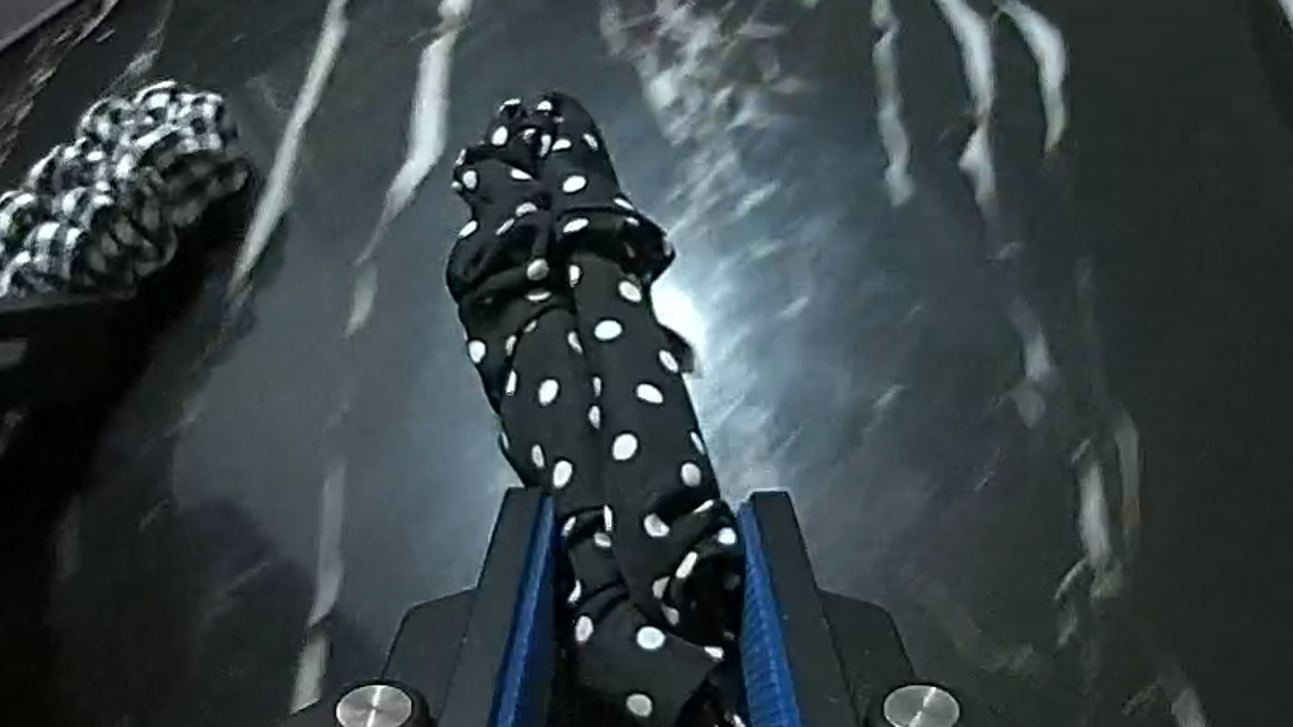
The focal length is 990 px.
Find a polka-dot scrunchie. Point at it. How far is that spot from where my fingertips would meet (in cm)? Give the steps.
Where the fingertips would meet: at (656, 530), depth ≈ 12.9 cm
Polka-dot scrunchie: at (556, 260), depth ≈ 12.9 cm
Ahead = object depth - fingertip depth = 12.9 - 12.9 = 0.0 cm
Right of the fingertips ≈ -1.3 cm
Down from the fingertips ≈ -3.6 cm
Total distance = √(ahead² + right² + down²) = √(0.0² + (-1.3)² + (-3.6)²) = 3.8 cm
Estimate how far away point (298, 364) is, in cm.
15.8
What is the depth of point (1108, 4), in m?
0.186
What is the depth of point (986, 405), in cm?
13.9
